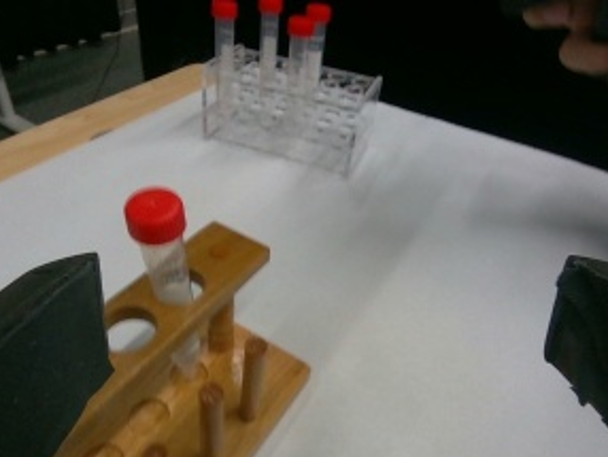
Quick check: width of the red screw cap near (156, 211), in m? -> About 0.020 m, judging by the image.
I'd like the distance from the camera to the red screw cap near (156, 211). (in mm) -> Somewhere near 161 mm.
